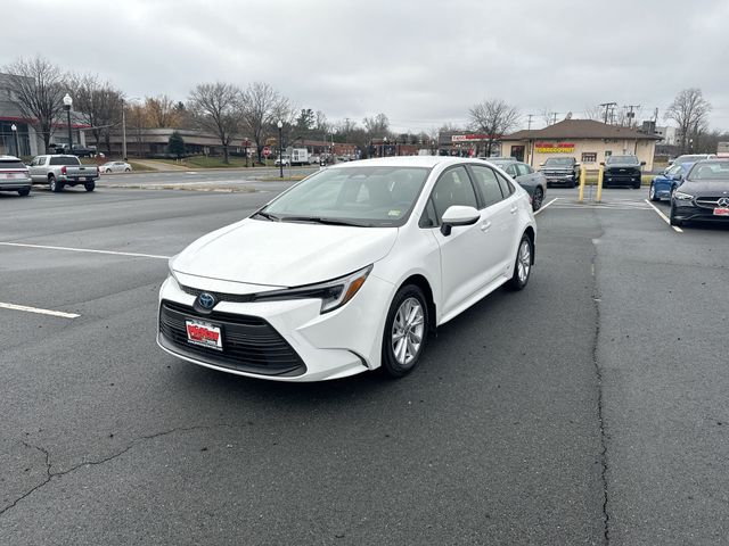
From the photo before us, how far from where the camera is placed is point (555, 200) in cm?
2045

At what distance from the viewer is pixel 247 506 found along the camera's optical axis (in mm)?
2637

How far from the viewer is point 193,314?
11.7 feet

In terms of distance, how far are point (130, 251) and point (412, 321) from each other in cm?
725

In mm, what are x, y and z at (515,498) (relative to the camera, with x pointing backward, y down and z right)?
(-2684, 1132, 756)

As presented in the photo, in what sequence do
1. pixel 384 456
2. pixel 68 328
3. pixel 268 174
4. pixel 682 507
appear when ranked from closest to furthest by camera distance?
pixel 682 507 → pixel 384 456 → pixel 68 328 → pixel 268 174

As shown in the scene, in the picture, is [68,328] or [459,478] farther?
[68,328]

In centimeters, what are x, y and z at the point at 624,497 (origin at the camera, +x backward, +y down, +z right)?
(-269, 113, 131)

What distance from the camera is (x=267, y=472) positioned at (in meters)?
2.91

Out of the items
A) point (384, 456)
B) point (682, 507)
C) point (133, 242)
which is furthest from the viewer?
point (133, 242)

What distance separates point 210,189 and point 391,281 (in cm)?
2637

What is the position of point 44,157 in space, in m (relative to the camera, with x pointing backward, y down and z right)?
(-26.91, -5.80, -16.04)

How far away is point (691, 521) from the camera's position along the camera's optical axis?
2510 millimetres

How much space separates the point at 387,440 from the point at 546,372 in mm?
1633

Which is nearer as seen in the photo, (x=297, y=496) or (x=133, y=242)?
(x=297, y=496)

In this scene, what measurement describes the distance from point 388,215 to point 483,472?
2.18m

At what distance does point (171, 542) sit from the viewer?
2.41 meters

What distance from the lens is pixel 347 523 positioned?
2.52 m

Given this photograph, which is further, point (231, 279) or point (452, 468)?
point (231, 279)

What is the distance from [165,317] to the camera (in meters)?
3.83

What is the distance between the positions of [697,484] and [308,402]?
2322mm

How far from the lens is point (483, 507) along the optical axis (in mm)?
2619

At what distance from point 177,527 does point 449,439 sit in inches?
62.3
